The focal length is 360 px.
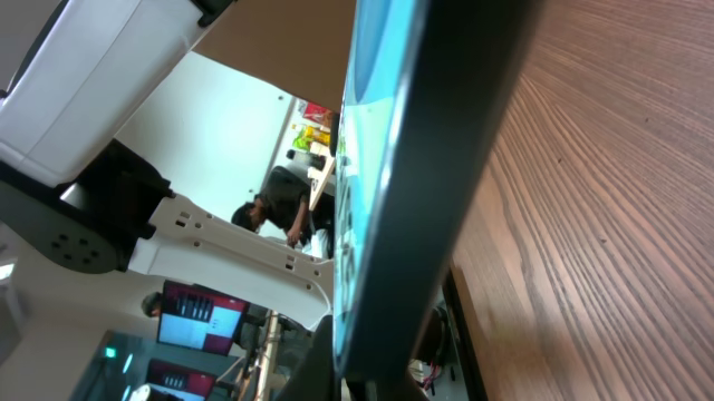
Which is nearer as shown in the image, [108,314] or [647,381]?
[647,381]

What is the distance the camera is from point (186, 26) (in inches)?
7.65

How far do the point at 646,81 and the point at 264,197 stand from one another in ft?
8.800

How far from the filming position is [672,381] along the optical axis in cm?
22.8

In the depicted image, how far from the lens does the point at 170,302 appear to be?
62.04 inches

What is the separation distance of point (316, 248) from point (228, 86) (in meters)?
1.341

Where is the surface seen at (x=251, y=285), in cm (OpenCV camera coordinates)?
(-9.5, 8.1, 33.8)

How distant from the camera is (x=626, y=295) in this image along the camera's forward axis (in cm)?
26.9

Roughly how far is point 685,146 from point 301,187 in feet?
8.235

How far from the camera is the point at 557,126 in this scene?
389mm

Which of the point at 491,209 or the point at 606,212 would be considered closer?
the point at 606,212

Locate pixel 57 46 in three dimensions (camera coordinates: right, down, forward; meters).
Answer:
(-0.166, -0.086, 0.200)

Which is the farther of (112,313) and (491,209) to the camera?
(112,313)

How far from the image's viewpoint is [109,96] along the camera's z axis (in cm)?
21.8

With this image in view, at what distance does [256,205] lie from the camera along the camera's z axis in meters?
2.834

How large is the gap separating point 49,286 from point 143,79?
156.05 inches

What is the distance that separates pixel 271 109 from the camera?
2.678 m

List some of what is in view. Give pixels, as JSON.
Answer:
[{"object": "phone", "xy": [446, 145]}]
